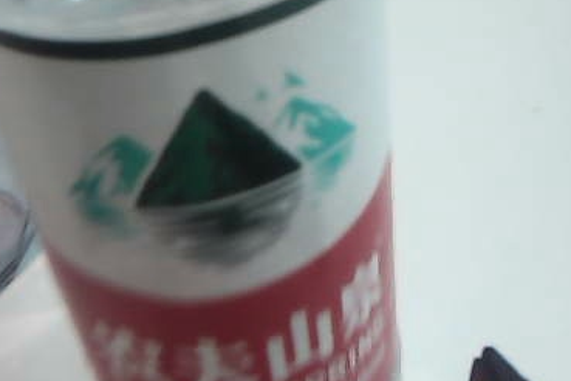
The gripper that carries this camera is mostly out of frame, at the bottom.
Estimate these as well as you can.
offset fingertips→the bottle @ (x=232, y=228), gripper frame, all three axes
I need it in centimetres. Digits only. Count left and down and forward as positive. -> -0.2, -1.8, 0.8
